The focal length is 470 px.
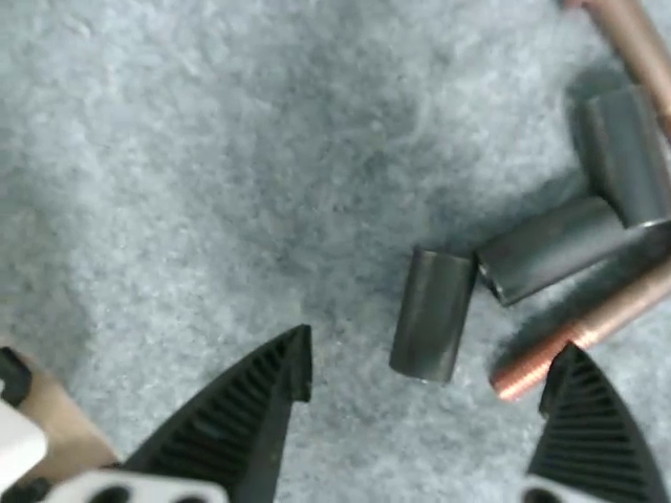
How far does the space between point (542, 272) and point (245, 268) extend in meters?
0.083

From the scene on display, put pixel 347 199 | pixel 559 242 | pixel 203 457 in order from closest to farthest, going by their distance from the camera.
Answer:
pixel 203 457 < pixel 559 242 < pixel 347 199

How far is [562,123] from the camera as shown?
13.0cm

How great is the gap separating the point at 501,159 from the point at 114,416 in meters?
0.140

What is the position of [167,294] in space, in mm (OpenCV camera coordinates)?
(-56, 13, 146)

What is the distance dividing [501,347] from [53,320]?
138 mm

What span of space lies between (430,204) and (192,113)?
0.076m

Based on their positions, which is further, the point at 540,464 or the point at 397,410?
the point at 397,410

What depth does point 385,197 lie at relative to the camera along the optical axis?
0.449ft

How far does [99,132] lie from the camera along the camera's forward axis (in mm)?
147

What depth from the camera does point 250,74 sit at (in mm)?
141

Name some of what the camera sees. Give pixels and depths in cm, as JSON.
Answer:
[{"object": "copper bolt", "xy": [586, 331], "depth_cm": 12.4}, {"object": "grey carpet", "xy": [158, 156], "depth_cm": 14.5}, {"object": "dark sleeve", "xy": [431, 311], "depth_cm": 12.2}]

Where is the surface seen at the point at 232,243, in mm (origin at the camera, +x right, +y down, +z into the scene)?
(-35, -3, 143)

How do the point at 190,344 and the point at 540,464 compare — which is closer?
the point at 540,464

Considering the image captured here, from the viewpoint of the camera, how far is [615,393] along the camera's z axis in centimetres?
9.6

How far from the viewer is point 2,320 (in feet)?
0.504

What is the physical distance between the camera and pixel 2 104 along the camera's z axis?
15.1 centimetres

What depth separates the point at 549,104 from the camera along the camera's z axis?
130 millimetres
